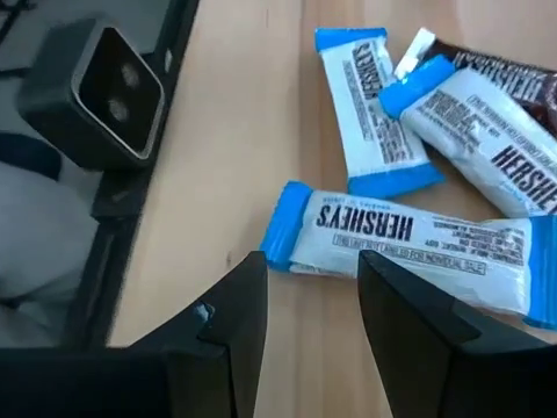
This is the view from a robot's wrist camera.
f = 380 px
Point x=21, y=24 vs point x=454, y=30, which is nearer the lens? Answer: Point x=454, y=30
Point x=107, y=256 vs point x=454, y=245, which is nearer the lens? Answer: Point x=454, y=245
Point x=533, y=55 vs point x=26, y=28, which is nearer the lens? Answer: Point x=533, y=55
Distance of point x=136, y=317 from the lens, in millimeters? No need to be exact. Answer: Approx. 141mm
Any idea how far point x=26, y=28 is from point x=533, y=55, in millimeters? No need to be exact. Answer: Approx. 2349mm
If I drew a straight line from point x=454, y=30 to point x=136, y=317, how long would it be, in millimeters? No need to be exact. Answer: Approx. 185mm
Give the 3D distance separating point x=21, y=24 and point x=107, y=256. Report lengths in millimeters. No need to be exact. Answer: Approx. 2343mm
